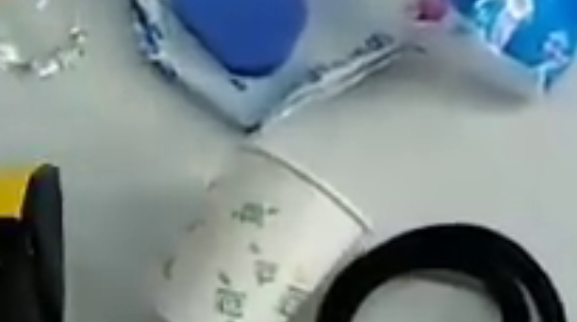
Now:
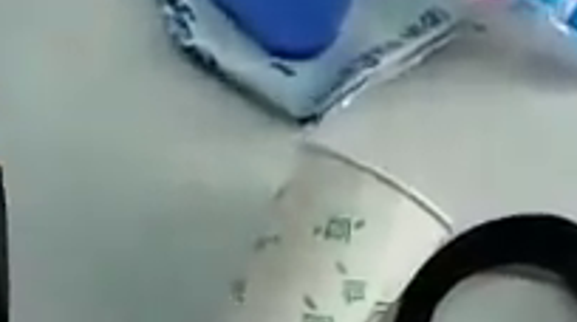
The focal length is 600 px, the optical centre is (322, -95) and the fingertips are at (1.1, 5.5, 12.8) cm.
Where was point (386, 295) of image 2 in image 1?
[300, 281]
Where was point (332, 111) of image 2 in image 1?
[273, 121]
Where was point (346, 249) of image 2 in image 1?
[259, 232]
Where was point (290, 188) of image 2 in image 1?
[219, 181]
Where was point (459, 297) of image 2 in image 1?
[382, 298]
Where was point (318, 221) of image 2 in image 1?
[235, 206]
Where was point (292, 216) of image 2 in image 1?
[217, 203]
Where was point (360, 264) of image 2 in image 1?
[273, 246]
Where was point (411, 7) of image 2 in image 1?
[359, 30]
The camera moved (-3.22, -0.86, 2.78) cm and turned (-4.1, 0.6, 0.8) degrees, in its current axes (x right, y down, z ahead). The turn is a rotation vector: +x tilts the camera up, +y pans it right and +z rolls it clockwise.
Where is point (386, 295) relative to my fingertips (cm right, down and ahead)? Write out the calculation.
In image 1: (300, 281)
Lens distortion: too large to triangulate
Depth by eye ≈ 18.5 cm
Right of the camera ≈ 2.3 cm
Down from the camera ≈ 14.3 cm
From the fingertips = (right, down, depth) − fingertips = (2.3, 14.3, 18.5) − (1.1, 5.5, 12.8) = (1.2, 8.8, 5.7) cm
Between the fingers? no
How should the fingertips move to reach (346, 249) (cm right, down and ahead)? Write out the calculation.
In image 1: (259, 232)
Lens distortion: too large to triangulate
Depth by eye ≈ 18.4 cm
Right of the camera ≈ 0.8 cm
Down from the camera ≈ 12.0 cm
From the fingertips = (right, down, depth) − fingertips = (0.8, 12.0, 18.4) − (1.1, 5.5, 12.8) = (-0.3, 6.5, 5.6) cm
Between the fingers? no
